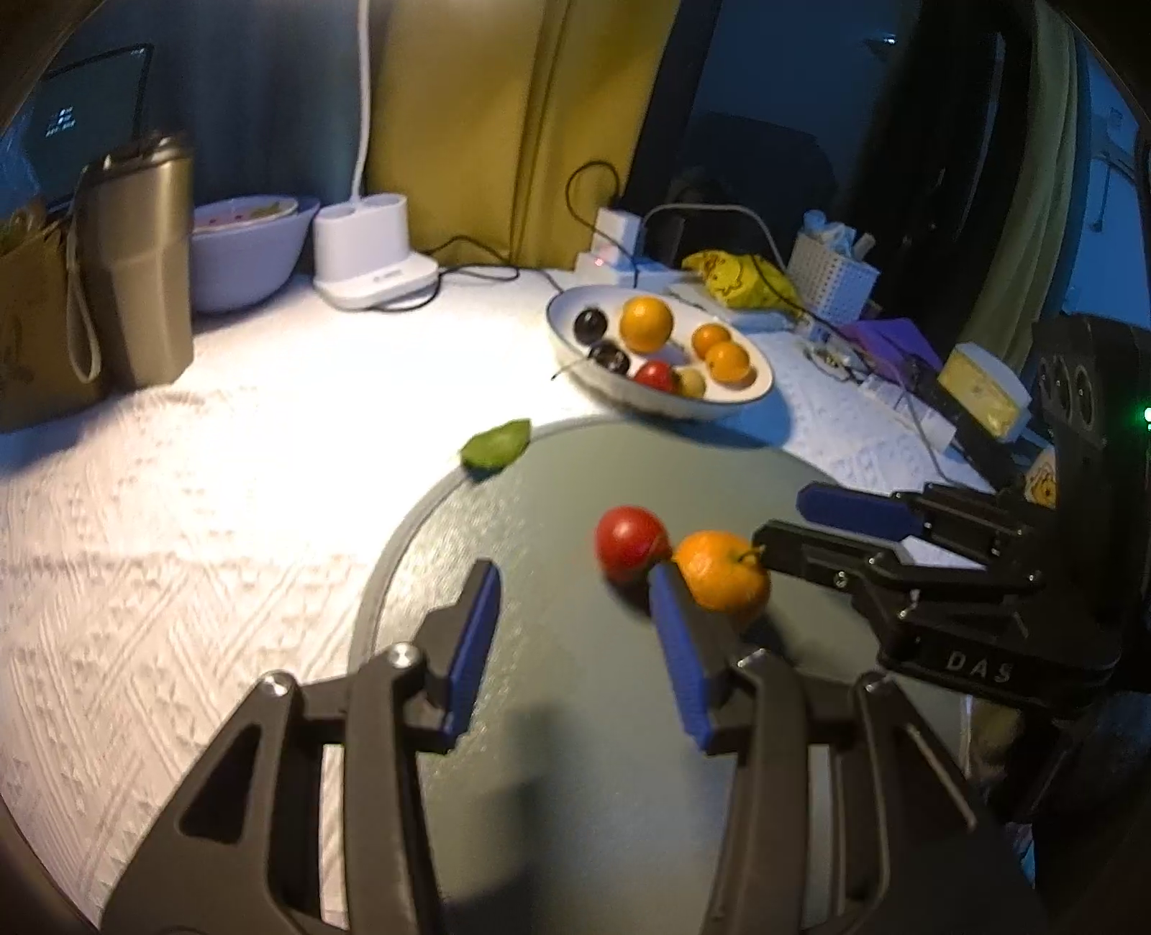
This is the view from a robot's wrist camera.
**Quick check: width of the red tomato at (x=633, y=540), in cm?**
roughly 2.8 cm

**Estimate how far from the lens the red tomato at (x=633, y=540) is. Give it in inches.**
Somewhere near 6.5 in.

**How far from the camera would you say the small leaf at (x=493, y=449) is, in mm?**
222 mm, roughly.

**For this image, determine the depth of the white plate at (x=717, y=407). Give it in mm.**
Close to 255 mm.

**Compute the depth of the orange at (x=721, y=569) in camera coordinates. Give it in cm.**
15.1 cm or so.

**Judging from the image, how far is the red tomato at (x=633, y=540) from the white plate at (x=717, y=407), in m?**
0.127 m

